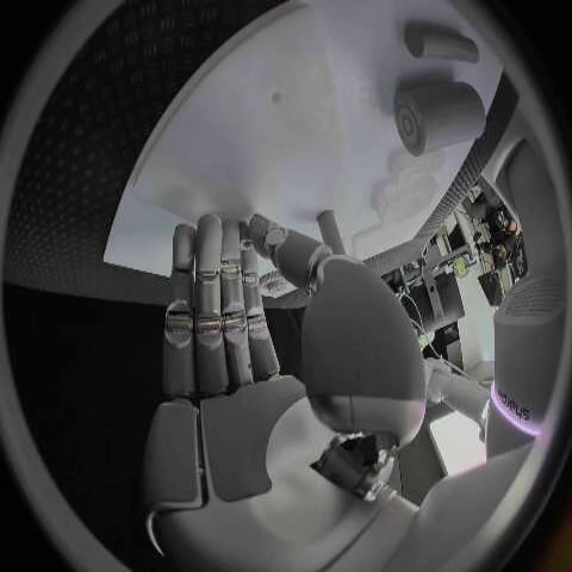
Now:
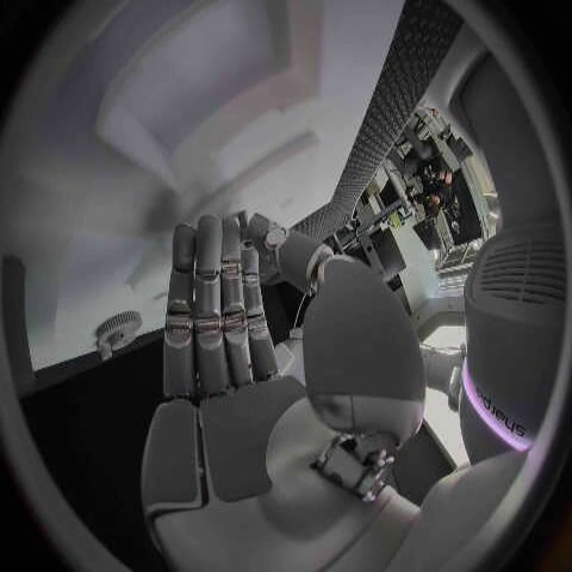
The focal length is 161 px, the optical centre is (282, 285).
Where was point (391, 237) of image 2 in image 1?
[454, 283]
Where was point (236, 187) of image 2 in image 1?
[383, 225]
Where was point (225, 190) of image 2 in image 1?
[379, 225]
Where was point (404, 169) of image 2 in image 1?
[473, 214]
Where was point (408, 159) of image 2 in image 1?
[477, 203]
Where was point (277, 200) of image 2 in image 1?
[390, 234]
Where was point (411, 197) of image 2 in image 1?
[478, 244]
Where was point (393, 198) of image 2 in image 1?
[460, 243]
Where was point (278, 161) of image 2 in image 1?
[401, 219]
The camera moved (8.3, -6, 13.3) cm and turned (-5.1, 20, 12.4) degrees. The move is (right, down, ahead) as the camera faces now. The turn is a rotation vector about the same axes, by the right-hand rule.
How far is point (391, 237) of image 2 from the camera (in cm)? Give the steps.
In image 1: (454, 283)
Lens distortion: too large to triangulate
Estimated depth ≈ 118.5 cm
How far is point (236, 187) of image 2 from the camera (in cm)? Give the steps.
In image 1: (383, 225)
Lens distortion: too large to triangulate
Estimated depth ≈ 9.8 cm
